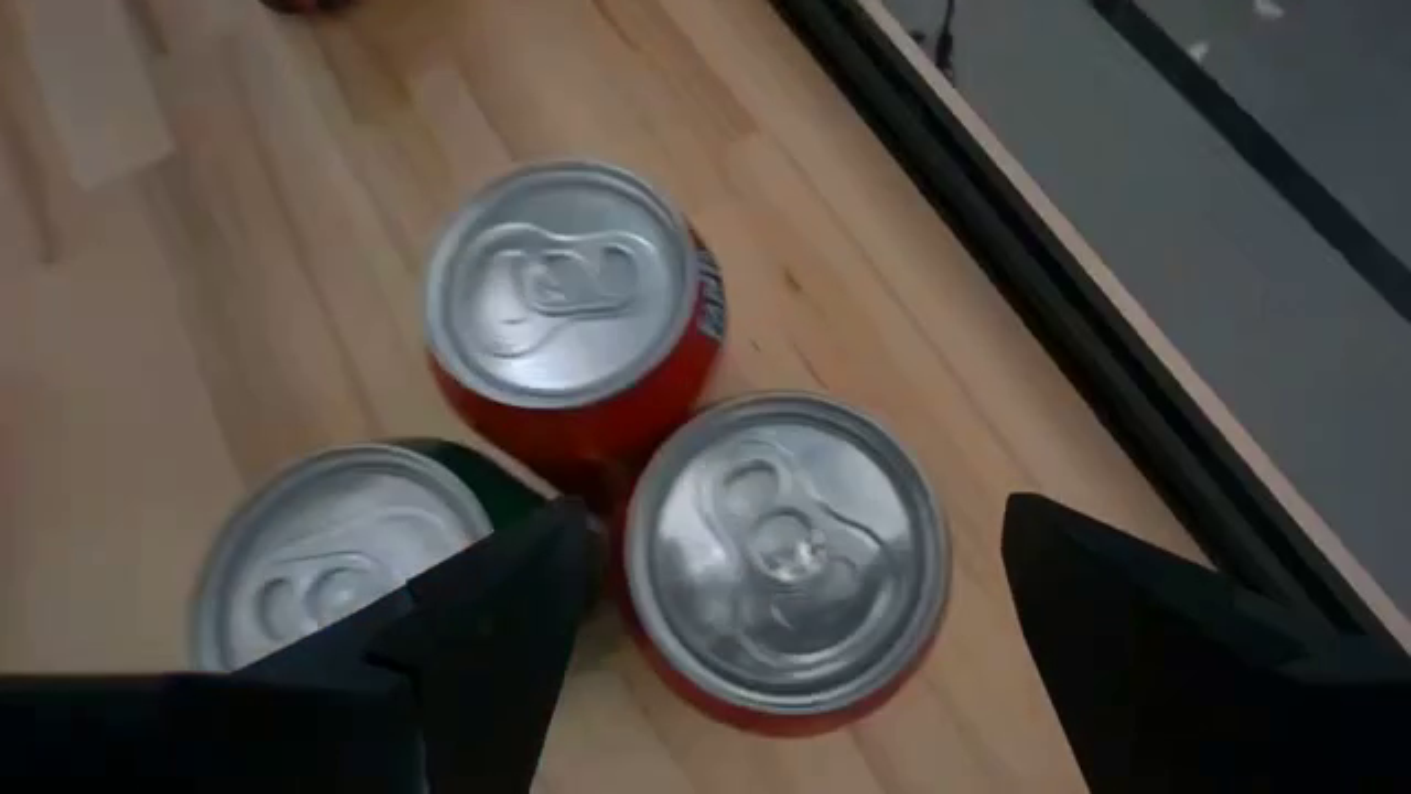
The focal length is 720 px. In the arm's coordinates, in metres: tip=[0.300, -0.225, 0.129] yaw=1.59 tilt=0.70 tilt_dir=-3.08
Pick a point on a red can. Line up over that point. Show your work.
Red can: pixel (777, 552)
Going straight down, the gripper lands at: (778, 542)
Offset right in the picture ~ 0.000 m
Offset up in the picture ~ -0.002 m
Picture right, in the arm's axes = (cos(yaw), sin(yaw)) = (cos(1.59), sin(1.59)) = (-0.019, 1.000)
Picture up, in the arm's axes = (-sin(yaw), cos(yaw)) = (-1.000, -0.019)
Move = offset right * picture right + offset up * picture up = 0.000 * (-0.019, 1.000) + (-0.002) * (-1.000, -0.019) = (0.002, 0.000) m
Goal = tip + move = (0.300, -0.225) + (0.002, 0.000) = (0.302, -0.225) m
Length of the move = sqrt(0.002**2 + 0.000**2) = 0.002 m
Lined up already (within 0.02 m)? 0.002 < 0.02, so yes
